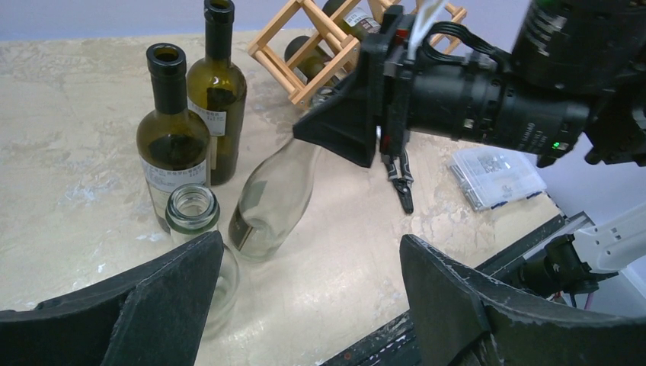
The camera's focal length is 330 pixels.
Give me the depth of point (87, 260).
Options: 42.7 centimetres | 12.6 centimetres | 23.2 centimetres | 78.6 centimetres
42.7 centimetres
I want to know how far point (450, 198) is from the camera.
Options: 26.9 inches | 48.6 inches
26.9 inches
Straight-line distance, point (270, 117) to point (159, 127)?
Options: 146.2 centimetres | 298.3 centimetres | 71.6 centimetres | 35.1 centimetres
35.1 centimetres
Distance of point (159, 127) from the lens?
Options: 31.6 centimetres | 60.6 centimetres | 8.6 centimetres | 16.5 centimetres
31.6 centimetres
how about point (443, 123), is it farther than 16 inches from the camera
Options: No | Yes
No
